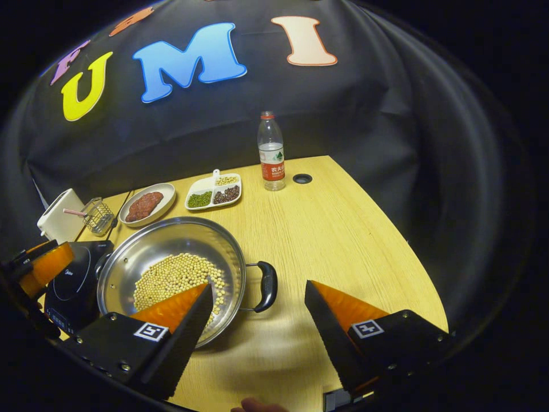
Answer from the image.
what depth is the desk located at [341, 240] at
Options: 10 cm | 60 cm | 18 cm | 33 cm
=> 33 cm
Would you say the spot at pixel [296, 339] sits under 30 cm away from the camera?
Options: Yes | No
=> Yes
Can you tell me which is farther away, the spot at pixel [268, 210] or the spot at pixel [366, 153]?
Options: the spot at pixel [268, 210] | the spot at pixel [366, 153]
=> the spot at pixel [366, 153]
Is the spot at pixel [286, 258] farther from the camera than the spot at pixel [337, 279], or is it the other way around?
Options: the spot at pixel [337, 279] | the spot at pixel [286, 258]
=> the spot at pixel [286, 258]
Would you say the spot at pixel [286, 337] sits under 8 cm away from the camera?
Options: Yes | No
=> No
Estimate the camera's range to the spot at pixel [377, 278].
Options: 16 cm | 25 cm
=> 25 cm
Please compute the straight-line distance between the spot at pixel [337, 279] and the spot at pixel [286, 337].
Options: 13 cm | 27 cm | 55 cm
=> 13 cm
